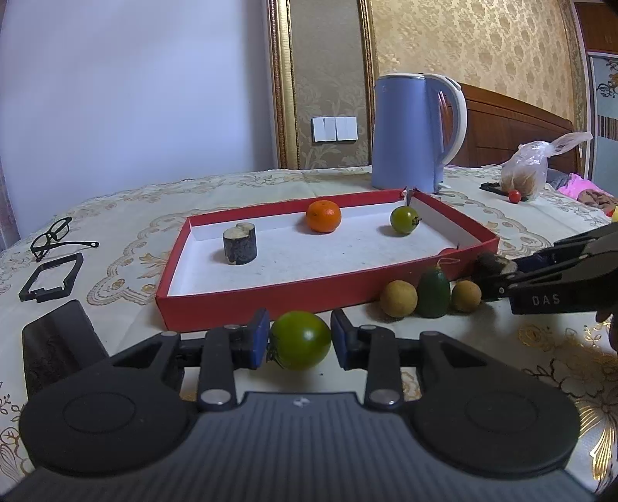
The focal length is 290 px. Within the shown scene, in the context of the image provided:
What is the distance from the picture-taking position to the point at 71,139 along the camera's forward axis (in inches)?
31.28

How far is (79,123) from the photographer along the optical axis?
78.6cm

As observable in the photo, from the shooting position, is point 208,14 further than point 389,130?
Yes

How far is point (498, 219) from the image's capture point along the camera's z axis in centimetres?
37.2

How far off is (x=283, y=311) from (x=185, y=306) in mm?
71

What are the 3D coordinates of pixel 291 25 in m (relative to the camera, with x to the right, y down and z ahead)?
(-0.034, -0.770, 0.798)

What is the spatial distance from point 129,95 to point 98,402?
112.9cm

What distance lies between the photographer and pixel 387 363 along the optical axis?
7.5 centimetres

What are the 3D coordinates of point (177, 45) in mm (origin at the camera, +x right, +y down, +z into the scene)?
(-454, -731, 799)

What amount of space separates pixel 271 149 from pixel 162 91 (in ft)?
1.587

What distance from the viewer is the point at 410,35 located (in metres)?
0.956

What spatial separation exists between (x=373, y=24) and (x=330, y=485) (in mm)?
1257

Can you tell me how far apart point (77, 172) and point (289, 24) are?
96.6 centimetres

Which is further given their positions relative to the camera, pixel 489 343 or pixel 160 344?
pixel 489 343

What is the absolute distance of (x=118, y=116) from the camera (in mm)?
834

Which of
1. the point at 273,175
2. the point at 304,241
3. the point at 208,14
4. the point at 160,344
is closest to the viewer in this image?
the point at 160,344

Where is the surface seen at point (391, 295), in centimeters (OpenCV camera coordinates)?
(6.6, 3.8, 20.0)

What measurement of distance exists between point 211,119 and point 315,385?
1.017 metres

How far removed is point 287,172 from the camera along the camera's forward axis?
740mm

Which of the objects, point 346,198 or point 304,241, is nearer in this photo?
point 304,241

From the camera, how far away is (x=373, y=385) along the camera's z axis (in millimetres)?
65

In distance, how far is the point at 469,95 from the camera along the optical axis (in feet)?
3.491

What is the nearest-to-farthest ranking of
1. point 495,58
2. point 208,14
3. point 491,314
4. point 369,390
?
point 369,390 < point 491,314 < point 208,14 < point 495,58
